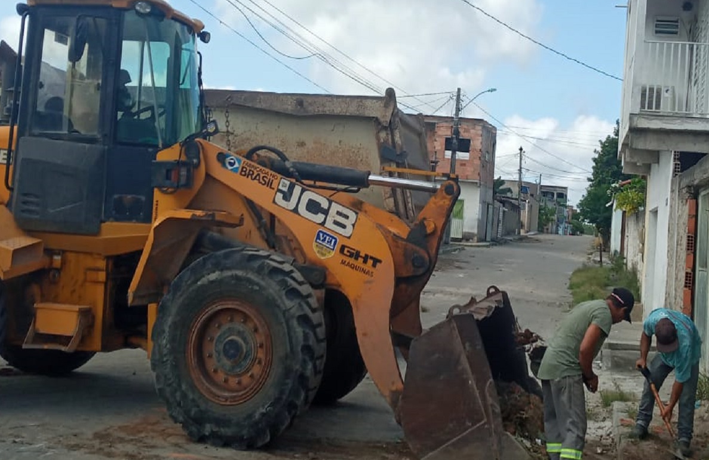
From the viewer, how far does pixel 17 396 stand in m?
9.00

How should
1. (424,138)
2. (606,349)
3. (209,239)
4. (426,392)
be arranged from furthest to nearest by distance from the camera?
(424,138) > (606,349) > (209,239) > (426,392)

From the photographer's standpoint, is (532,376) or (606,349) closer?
(532,376)

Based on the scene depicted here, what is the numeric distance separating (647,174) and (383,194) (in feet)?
33.3

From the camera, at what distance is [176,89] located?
8.48 meters

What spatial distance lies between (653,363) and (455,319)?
89.5 inches

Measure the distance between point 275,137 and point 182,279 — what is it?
960 cm

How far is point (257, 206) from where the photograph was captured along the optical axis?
8025 mm

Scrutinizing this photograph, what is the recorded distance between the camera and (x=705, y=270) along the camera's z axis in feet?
36.2

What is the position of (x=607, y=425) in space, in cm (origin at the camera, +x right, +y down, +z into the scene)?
(244, 188, 925)

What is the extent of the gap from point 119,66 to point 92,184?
1.02 metres

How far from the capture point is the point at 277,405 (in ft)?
23.0

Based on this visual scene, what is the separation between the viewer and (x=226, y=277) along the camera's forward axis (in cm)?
725

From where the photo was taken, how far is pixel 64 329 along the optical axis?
8191mm

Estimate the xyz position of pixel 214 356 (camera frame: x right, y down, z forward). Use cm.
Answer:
(-104, 94, 735)

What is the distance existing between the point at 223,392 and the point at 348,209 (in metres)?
1.65

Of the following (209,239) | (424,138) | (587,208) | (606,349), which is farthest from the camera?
(587,208)

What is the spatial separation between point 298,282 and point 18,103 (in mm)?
3238

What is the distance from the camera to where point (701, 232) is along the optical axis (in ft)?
37.9

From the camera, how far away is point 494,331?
7731 millimetres

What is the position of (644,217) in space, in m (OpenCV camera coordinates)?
(6.79, -0.29, 22.17)

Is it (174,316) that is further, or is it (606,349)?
(606,349)
